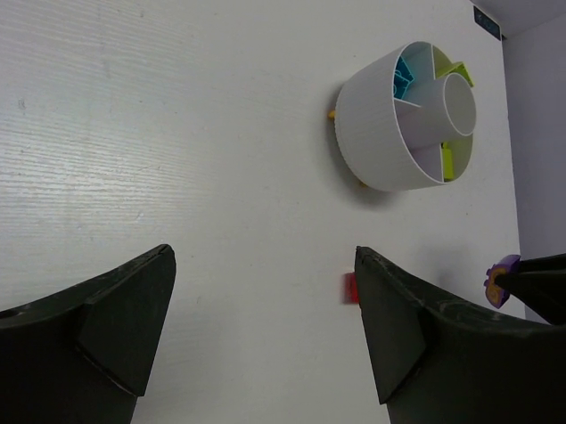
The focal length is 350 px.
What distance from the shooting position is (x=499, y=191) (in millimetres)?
643

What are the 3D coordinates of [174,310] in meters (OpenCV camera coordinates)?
(-0.088, 0.079, 0.279)

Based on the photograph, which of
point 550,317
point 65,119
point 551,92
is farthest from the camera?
point 551,92

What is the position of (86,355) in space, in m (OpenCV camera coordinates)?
(-0.046, 0.034, 0.080)

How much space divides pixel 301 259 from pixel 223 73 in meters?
0.196

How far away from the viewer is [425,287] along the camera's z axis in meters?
0.097

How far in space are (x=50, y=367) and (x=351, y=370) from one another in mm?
371

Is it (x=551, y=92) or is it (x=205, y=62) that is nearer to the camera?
(x=205, y=62)

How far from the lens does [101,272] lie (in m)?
0.251

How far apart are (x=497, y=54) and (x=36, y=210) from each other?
81.9 centimetres

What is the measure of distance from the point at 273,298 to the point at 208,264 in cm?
7.6

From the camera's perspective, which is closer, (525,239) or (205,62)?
(205,62)

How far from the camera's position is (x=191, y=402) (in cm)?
27.9

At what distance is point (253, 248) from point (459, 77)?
262mm

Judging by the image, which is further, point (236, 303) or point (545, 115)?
point (545, 115)

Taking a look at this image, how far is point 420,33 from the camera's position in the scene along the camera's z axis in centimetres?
53.4

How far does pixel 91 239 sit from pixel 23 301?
0.056m

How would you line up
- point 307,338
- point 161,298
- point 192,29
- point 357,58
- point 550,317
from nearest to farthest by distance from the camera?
point 161,298
point 192,29
point 307,338
point 550,317
point 357,58

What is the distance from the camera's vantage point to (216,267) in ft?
0.996

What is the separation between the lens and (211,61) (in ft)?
1.048

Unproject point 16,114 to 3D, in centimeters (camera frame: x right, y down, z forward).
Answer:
(-17.9, -6.6, 22.9)

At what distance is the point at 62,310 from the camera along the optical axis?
0.076 m

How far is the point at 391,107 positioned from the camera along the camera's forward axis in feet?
1.040
